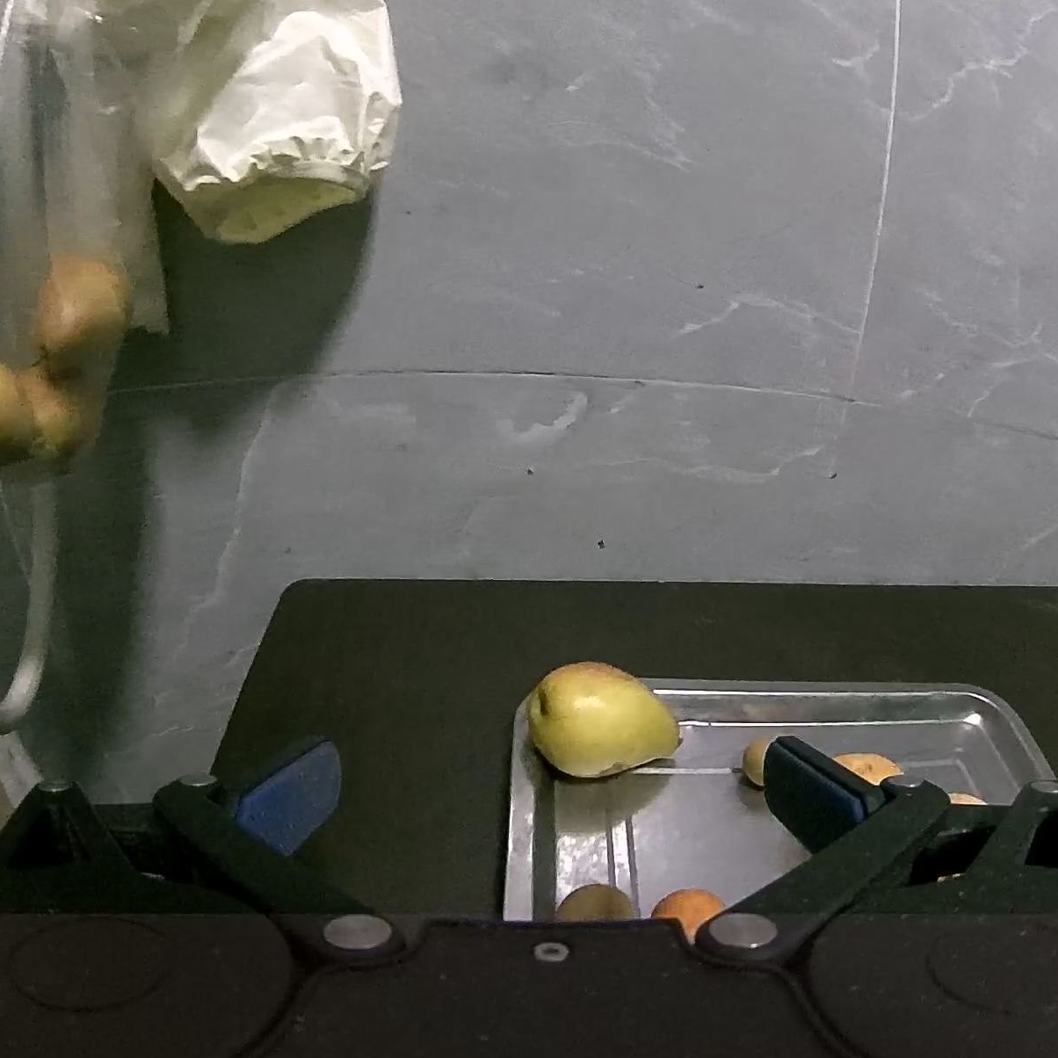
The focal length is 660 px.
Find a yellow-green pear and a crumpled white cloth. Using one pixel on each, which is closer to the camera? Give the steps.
Yellow-green pear: at (597, 720), depth ≈ 26.2 cm
Crumpled white cloth: at (279, 129), depth ≈ 21.4 cm
Compare the depths: 21.4 < 26.2
Answer: crumpled white cloth
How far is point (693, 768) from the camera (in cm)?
29.8
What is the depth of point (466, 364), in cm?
34.5
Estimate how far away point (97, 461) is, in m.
0.346
